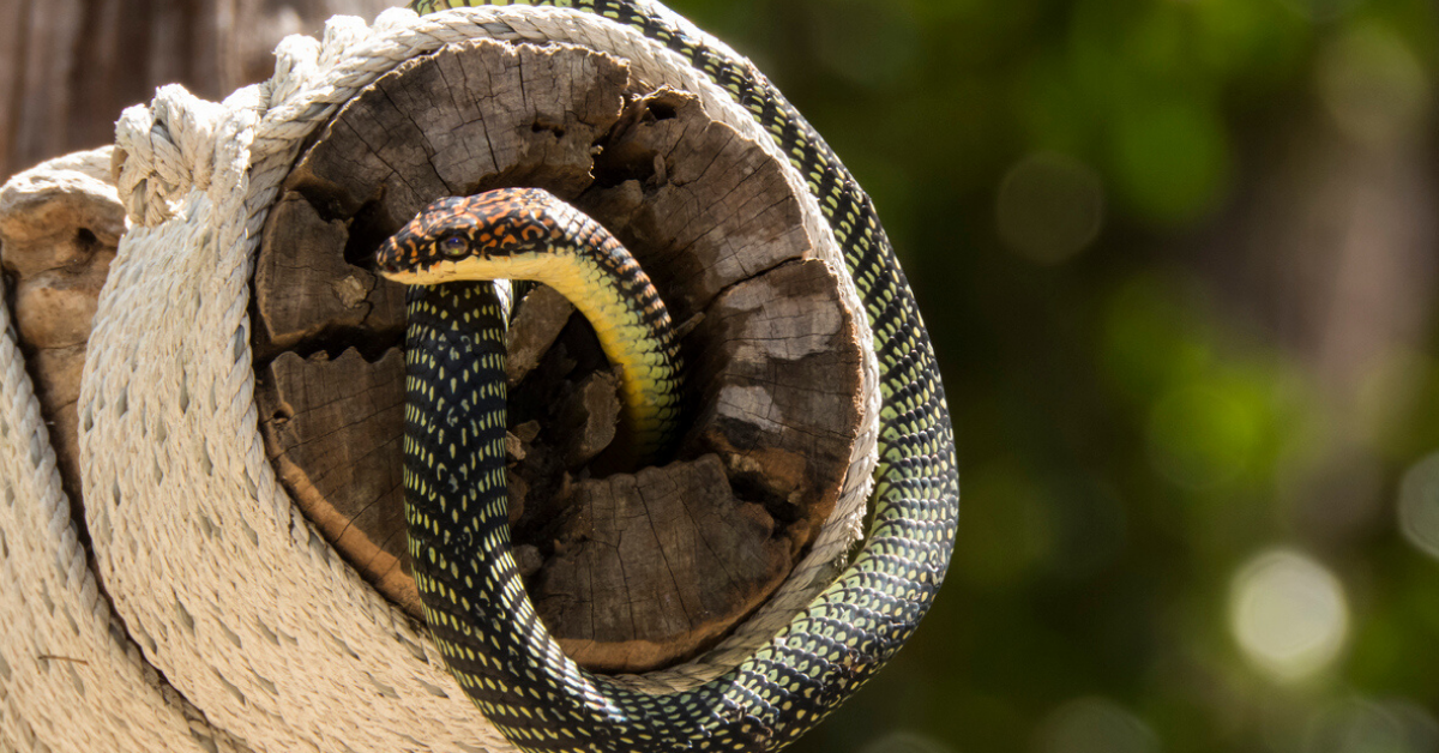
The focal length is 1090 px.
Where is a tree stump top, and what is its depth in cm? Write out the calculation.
Location: (559, 374)
Endpoints: (325, 128), (800, 552)
Span in the image = √((800 − 325)² + (552 − 128)²) = 637 px
True span ≈ 8.5 cm
Depth = focal length × true span ÷ span in the image = 1090 × 8.5 ÷ 637 = 14.5 cm
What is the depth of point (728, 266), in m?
0.151
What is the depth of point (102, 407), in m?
0.148
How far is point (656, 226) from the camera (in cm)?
15.3
